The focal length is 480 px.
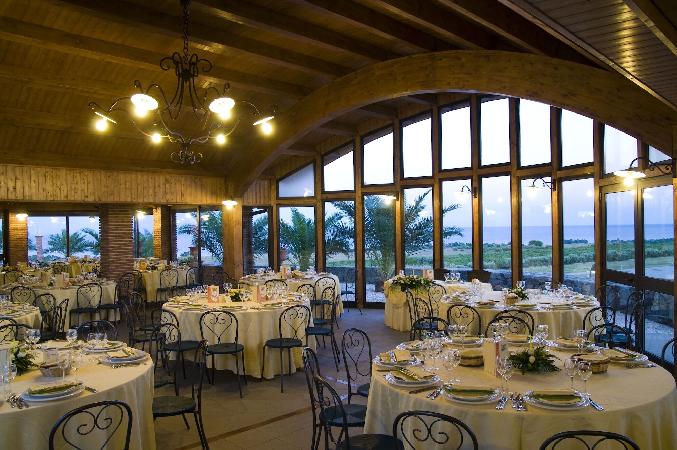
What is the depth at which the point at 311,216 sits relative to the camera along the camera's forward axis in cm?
1222

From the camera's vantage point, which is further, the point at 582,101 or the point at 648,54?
the point at 582,101

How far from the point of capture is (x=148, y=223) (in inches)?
603

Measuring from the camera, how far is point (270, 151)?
10.1m

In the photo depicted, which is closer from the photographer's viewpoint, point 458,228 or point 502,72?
point 502,72

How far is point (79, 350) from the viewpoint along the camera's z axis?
4.10 meters

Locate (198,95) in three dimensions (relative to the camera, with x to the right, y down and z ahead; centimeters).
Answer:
(-255, -237, 876)

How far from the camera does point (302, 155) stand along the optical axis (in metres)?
12.1

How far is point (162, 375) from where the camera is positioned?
6.27 m

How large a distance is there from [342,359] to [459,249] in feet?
14.4

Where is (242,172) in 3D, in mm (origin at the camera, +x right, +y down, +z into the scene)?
(-2254, -1236, 11289)

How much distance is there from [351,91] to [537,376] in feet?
19.7

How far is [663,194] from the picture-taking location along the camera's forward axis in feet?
19.8

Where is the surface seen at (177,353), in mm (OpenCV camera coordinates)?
(-1607, 1283, 4789)

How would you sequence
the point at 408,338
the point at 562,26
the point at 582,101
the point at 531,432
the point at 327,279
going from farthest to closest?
the point at 327,279, the point at 408,338, the point at 582,101, the point at 562,26, the point at 531,432

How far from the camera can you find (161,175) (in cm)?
1107

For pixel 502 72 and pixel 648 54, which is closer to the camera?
pixel 648 54

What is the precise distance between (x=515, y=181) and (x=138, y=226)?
11.7m

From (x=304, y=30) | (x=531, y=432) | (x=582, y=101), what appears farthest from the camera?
(x=304, y=30)

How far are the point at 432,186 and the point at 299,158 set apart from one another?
142 inches

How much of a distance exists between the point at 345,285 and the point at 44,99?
722 centimetres

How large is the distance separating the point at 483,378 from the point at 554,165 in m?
6.40

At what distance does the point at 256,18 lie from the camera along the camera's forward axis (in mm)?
5898
